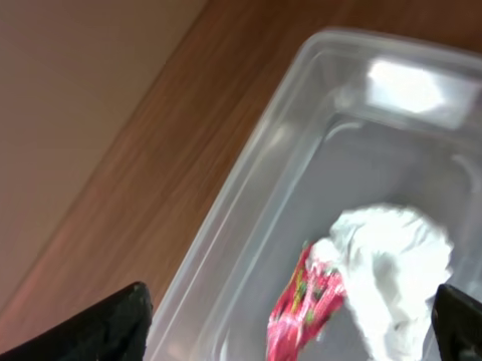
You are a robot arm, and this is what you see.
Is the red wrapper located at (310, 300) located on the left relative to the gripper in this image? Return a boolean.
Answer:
false
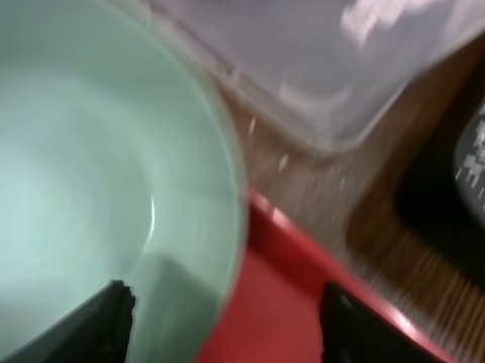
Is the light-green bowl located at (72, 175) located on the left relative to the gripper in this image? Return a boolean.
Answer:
true
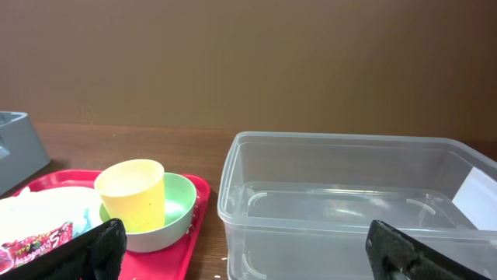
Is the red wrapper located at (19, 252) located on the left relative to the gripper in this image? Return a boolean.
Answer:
true
